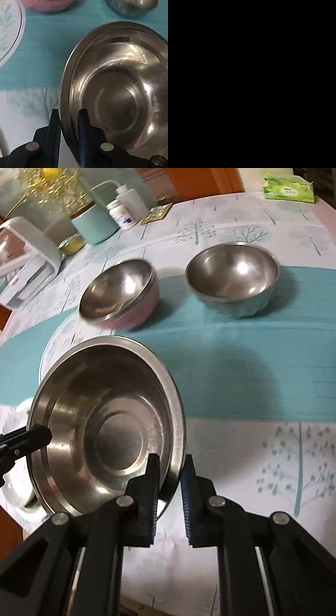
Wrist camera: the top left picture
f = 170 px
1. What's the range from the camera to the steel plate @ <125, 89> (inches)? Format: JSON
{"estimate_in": 7.3}
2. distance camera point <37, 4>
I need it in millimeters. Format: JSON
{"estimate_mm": 207}
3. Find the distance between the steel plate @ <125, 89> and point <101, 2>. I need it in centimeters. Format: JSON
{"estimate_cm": 20.0}
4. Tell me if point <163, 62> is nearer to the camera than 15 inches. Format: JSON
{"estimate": true}
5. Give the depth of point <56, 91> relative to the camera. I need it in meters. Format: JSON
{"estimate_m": 0.230}
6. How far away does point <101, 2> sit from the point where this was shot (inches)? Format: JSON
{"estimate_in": 11.8}
